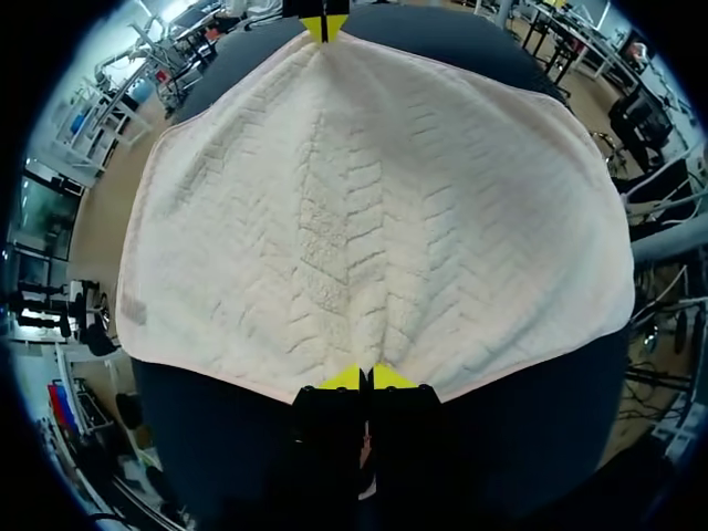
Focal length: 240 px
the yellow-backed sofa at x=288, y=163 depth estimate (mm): No yellow-backed sofa in view.
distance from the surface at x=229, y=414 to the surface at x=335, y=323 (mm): 156
